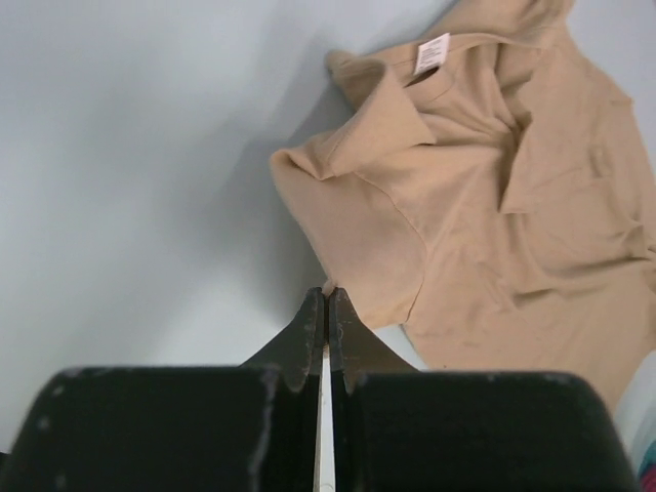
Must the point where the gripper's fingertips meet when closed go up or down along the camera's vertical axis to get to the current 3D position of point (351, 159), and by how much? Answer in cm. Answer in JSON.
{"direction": "up", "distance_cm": 7.6}

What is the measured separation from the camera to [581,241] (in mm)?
465

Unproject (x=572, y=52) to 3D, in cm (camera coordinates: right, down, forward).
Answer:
(25.7, -20.5, 42.1)

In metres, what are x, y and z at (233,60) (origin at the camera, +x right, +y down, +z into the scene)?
(-0.065, -0.124, 0.266)

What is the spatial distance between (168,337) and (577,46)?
0.495 meters

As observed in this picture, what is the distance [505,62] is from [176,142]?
0.996 ft

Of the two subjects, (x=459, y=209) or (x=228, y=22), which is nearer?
(x=228, y=22)

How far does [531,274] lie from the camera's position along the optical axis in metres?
0.429

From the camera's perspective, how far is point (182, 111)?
0.837 ft

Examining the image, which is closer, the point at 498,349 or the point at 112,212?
the point at 112,212

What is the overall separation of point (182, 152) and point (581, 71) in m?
0.429

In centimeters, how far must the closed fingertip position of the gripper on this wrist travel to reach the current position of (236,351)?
16.4

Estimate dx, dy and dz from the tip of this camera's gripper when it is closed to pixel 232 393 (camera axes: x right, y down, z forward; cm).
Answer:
(-0.6, -0.6, -11.6)

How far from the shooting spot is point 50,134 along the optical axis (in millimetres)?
226

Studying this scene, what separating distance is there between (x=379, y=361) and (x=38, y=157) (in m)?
0.238

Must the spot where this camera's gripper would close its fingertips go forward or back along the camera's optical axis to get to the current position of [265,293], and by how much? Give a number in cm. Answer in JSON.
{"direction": "forward", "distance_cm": 14.4}

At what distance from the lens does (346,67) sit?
11.24 inches

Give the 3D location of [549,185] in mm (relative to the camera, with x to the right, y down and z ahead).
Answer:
(236, -66, 427)

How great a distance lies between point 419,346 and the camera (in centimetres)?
36.9

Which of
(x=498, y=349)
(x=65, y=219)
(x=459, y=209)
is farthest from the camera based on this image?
(x=498, y=349)

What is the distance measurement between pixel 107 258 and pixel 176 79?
120 millimetres

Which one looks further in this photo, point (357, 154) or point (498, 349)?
point (498, 349)

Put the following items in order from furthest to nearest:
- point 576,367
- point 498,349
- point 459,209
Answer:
point 576,367, point 498,349, point 459,209

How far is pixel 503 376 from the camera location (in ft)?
0.111

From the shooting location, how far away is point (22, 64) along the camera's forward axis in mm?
217

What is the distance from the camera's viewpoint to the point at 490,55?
36.1cm

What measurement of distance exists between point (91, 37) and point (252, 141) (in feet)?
0.354
